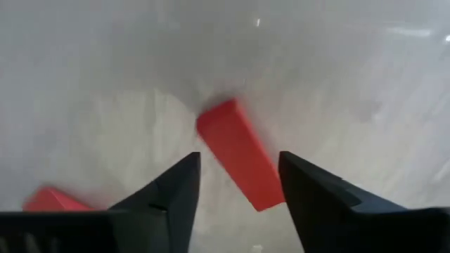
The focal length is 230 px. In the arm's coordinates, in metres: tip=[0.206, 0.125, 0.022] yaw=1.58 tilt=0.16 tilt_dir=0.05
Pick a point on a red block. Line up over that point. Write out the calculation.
Red block: at (223, 126)
Spot straight below the gripper: (241, 133)
Gap right in the image ≈ -0.010 m
Gap up in the image ≈ 0.005 m
Image right, in the arm's axes = (cos(yaw), sin(yaw)) = (cos(1.58), sin(1.58)) = (-0.009, 1.000)
Image up, in the arm's axes = (-sin(yaw), cos(yaw)) = (-1.000, -0.009)
Move = gap right * image right + gap up * image up = -0.010 * (-0.009, 1.000) + 0.005 * (-1.000, -0.009) = (-0.005, -0.010) m
Target = tip + move = (0.206, 0.125) + (-0.005, -0.010) = (0.201, 0.115) m
Distance to move = sqrt((-0.005)^2 + (-0.010)^2) = 0.011 m
Already lined up (within 0.02 m)? 0.011 < 0.02, so yes
